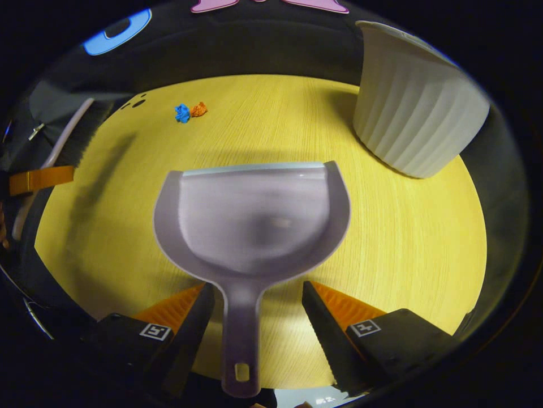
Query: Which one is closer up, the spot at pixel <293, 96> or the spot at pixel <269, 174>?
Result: the spot at pixel <269, 174>
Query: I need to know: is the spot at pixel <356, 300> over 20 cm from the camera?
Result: no
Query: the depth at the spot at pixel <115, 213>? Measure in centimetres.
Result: 18.8 cm
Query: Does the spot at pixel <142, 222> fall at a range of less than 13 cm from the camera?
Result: no
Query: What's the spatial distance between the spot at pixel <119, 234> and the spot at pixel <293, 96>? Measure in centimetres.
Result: 41.3 cm
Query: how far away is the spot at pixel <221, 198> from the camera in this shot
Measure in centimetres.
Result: 18.9 cm
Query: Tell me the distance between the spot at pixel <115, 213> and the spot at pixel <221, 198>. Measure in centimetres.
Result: 17.1 cm
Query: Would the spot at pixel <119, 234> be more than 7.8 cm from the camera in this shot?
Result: yes
